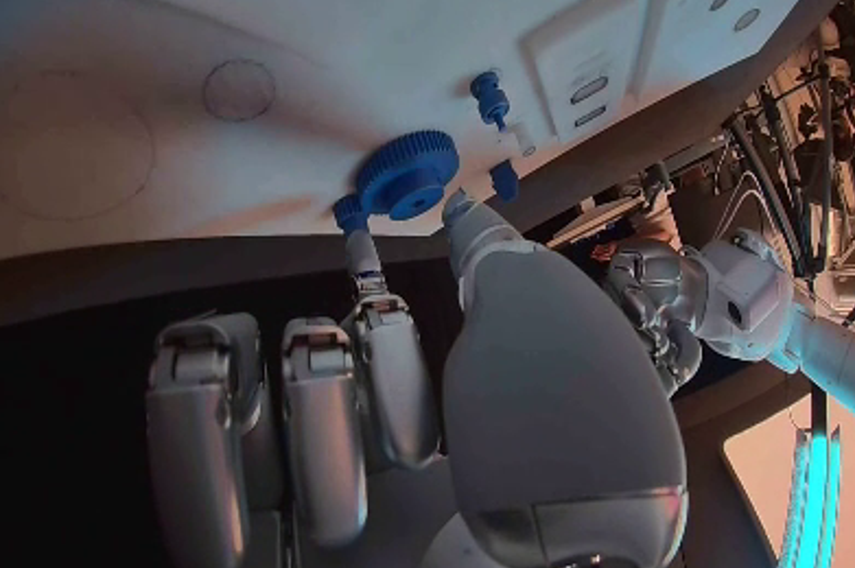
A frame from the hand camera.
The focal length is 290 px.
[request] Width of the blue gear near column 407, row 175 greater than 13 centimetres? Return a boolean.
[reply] false
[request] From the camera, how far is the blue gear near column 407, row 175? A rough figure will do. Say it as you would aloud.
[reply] fifteen centimetres
